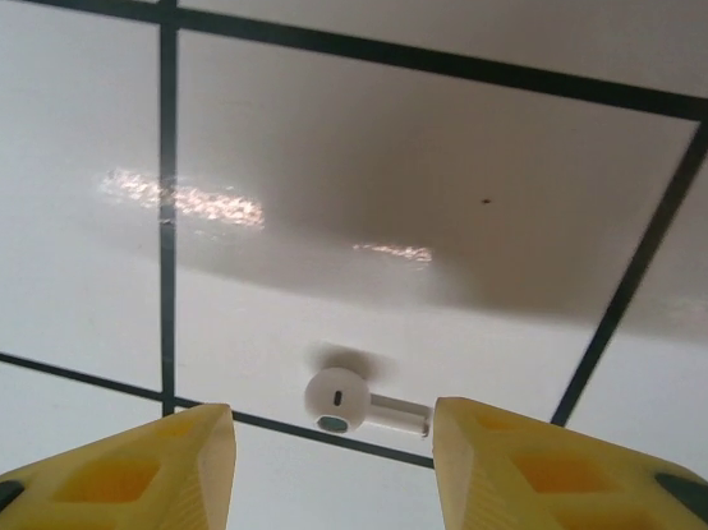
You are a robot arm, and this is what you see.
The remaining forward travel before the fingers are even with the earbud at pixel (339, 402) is 2cm.
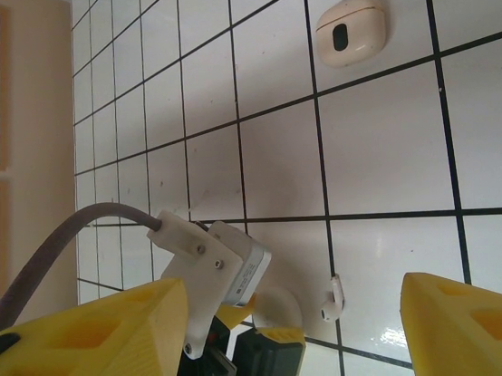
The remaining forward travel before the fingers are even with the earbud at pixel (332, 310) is 12cm.
